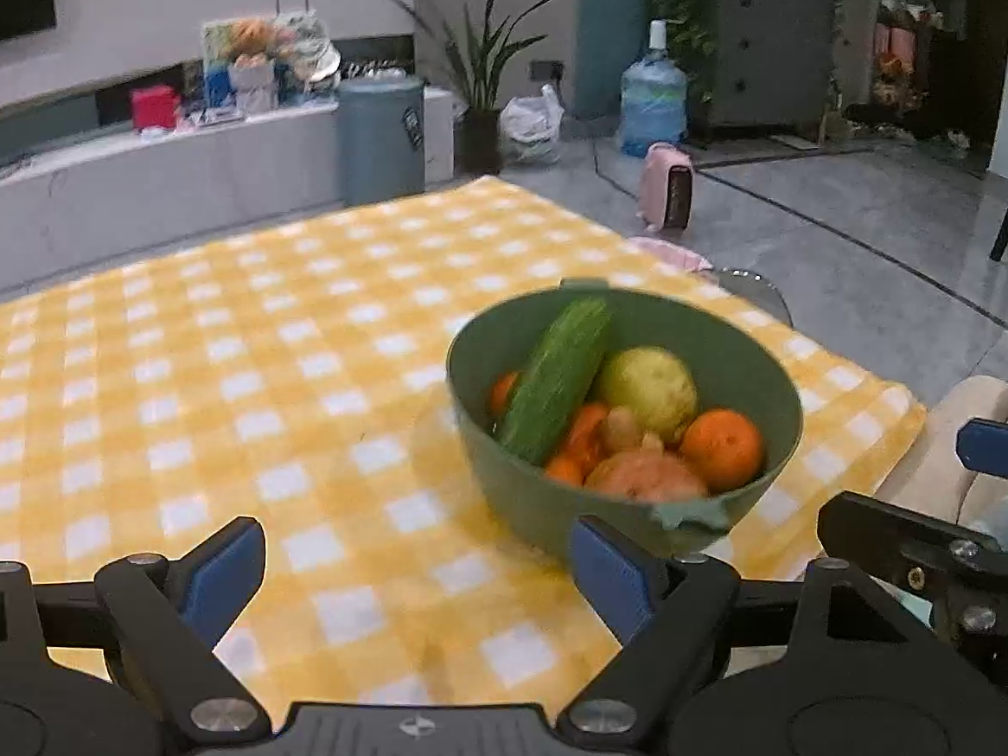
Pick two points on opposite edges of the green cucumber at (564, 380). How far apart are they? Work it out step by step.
Actual span ≈ 3.7 cm
Edge pixels: (528, 362), (588, 392)
Apparent span = √((588 − 528)² + (392 − 362)²) = 67 px
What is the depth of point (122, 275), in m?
0.64
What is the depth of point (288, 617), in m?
0.30
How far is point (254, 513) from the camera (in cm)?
35.9
